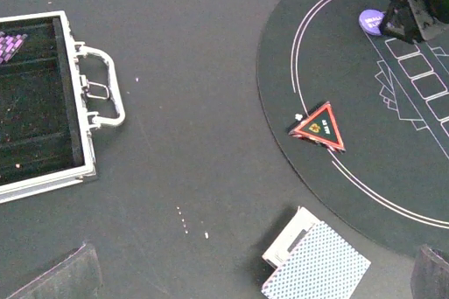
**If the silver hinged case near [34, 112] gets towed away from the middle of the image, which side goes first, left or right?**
left

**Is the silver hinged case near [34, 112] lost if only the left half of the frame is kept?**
no

